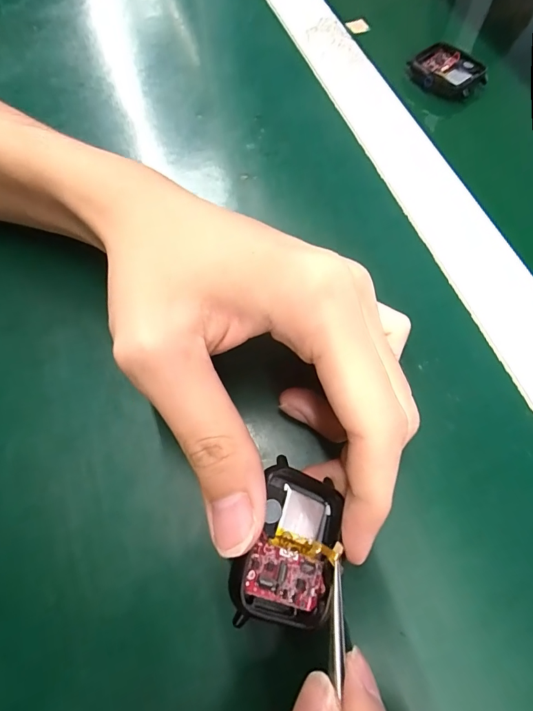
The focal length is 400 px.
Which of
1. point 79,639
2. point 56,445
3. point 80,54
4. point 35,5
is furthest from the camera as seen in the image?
point 35,5

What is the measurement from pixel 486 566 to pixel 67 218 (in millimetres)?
217

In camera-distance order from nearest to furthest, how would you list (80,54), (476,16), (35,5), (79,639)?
(79,639) → (80,54) → (35,5) → (476,16)

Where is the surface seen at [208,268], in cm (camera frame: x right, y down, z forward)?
(-1.8, -2.8, 12.7)

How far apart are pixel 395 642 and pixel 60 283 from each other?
213 mm

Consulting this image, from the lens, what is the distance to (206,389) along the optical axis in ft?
0.41

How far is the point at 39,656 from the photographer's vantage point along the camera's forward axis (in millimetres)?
140

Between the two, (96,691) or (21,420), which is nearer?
(96,691)

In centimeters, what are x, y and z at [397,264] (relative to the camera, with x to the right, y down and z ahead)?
(6.8, -4.7, 20.7)

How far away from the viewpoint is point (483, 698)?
132 mm

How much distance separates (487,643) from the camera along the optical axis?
0.457 ft

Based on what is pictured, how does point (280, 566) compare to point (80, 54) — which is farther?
point (80, 54)

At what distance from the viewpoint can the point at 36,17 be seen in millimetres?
299

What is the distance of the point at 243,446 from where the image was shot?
0.395 ft

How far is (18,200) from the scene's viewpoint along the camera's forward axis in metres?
0.18

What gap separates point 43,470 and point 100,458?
2.4cm

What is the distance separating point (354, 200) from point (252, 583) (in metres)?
0.20

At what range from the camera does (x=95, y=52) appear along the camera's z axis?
28.6 centimetres

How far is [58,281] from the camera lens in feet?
0.67

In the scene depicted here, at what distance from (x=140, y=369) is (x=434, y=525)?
125 millimetres

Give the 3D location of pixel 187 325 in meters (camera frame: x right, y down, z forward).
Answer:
(-0.024, -0.009, 0.123)

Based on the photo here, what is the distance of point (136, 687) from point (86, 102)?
320 millimetres

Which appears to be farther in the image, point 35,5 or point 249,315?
point 35,5
